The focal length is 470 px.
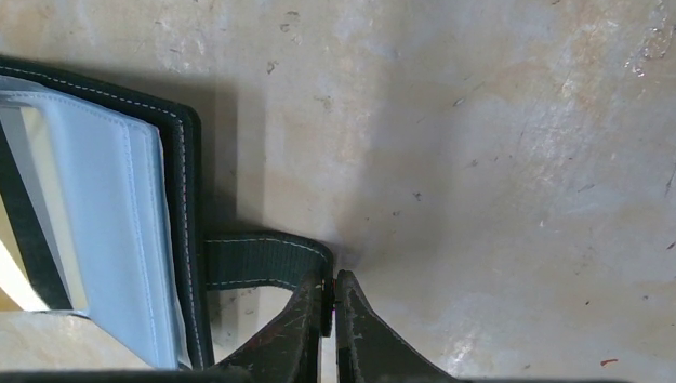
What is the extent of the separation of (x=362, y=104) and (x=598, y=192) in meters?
0.07

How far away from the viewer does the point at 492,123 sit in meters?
0.12

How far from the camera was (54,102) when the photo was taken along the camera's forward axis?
14.0 centimetres

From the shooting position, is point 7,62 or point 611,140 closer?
point 611,140

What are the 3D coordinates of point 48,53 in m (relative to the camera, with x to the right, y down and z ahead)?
(-0.089, -0.042, 0.146)

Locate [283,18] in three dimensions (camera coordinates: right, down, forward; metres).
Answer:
(-0.014, -0.045, 0.125)

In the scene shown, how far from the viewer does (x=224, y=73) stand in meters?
0.14

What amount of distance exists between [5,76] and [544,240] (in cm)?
16.9

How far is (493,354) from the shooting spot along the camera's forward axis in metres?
0.15

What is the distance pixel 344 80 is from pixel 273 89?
0.068ft

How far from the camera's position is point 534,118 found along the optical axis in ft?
0.40

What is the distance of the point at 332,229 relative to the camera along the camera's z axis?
14.8 centimetres

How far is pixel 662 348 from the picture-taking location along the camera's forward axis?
0.455 ft

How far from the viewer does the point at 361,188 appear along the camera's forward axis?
0.14m

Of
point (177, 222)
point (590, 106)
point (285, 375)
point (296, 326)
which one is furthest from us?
point (177, 222)

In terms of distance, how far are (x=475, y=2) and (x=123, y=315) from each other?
0.15 metres

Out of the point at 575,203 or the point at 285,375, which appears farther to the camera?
the point at 575,203

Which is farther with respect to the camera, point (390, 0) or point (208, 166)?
point (208, 166)

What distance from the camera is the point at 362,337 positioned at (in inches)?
3.50

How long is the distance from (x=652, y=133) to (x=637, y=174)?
0.01 m

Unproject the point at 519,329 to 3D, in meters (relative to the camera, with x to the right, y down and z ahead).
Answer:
(0.059, 0.044, 0.147)

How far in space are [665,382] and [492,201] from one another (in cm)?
8.4

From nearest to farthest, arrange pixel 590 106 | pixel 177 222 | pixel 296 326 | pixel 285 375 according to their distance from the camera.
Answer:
pixel 285 375, pixel 296 326, pixel 590 106, pixel 177 222
